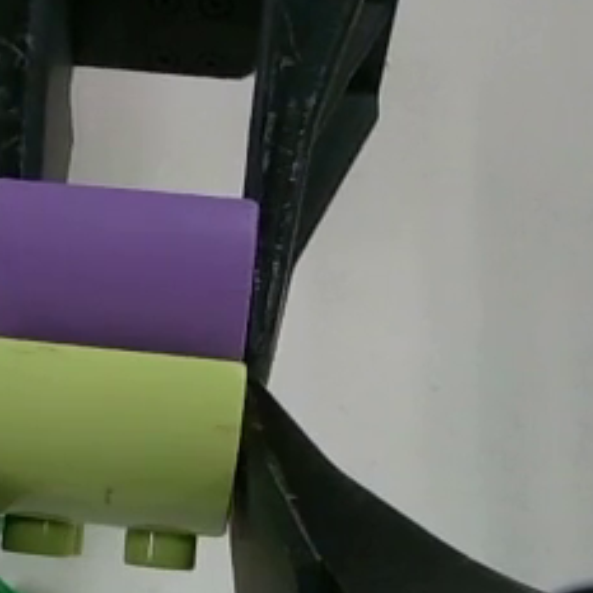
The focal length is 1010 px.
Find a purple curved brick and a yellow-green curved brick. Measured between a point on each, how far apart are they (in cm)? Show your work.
Purple curved brick: pixel (90, 268), depth ≈ 12.1 cm
Yellow-green curved brick: pixel (80, 433), depth ≈ 11.7 cm
Gap across the image ≈ 1.9 cm
Depth gap = 12.1 − 11.7 = 0.4 cm
Straight-line distance = √(gap across the image² + depth gap²) = √(1.9² + 0.4²) = 1.9 cm
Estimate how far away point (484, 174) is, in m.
0.556
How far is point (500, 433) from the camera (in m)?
0.461
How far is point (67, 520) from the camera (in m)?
0.127
